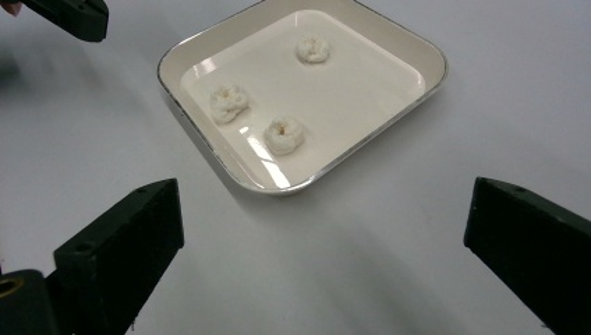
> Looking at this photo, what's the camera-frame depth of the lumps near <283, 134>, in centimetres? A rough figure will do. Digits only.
17
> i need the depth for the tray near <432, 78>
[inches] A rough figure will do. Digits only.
7
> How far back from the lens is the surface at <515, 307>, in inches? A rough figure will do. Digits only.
5
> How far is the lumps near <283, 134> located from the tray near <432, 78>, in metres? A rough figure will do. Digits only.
0.10
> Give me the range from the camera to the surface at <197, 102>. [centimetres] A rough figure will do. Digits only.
20
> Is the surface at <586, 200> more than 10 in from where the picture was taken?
Nope.
